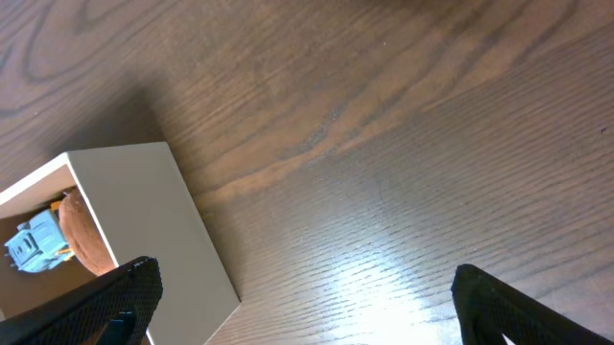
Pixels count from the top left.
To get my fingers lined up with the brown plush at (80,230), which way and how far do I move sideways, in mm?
180 left

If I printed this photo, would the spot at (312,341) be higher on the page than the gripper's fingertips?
no

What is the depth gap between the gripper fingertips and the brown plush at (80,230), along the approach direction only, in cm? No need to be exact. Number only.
13

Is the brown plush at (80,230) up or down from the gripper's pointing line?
down

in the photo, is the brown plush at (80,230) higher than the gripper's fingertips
yes

